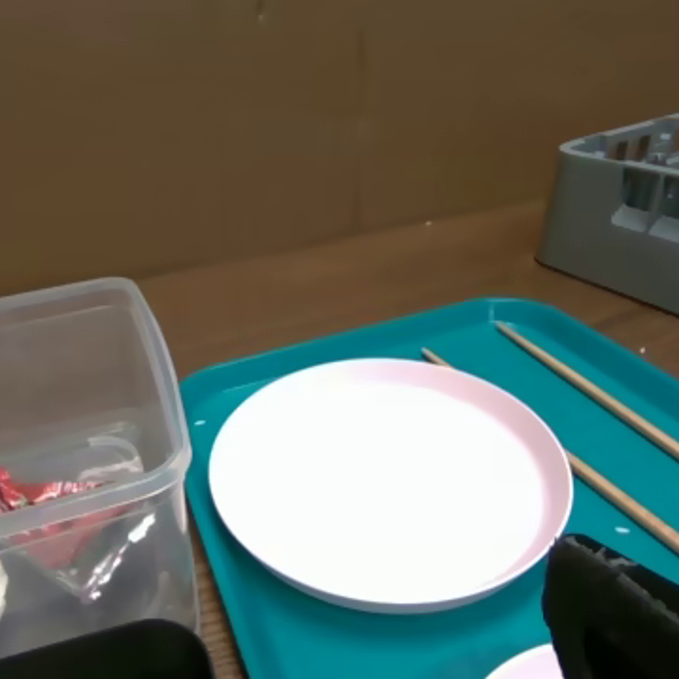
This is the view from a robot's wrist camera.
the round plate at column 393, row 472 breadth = 18.1 cm
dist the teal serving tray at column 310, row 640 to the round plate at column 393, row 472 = 10.9 cm
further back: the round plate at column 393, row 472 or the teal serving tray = the round plate
